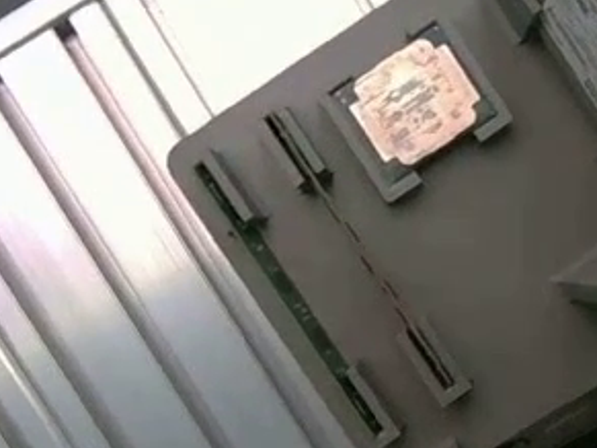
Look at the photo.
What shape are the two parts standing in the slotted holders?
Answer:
They look like long, thin strips seen edge-on.
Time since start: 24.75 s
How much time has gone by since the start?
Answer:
24.75 seconds have gone by since the start.
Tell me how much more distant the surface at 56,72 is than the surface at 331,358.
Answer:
About 52 mm
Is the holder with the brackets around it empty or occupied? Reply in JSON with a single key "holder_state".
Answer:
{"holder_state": "occupied"}
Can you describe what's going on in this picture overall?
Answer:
A dark grey plate with raised holders sits at an angle beside a ridged, silvery metal surface. Two thin boards stand on edge in slotted holders, and a square chip-like part with a shiny copper-toned top rests in a bracketed holder. Bright light washes out the top of the view.
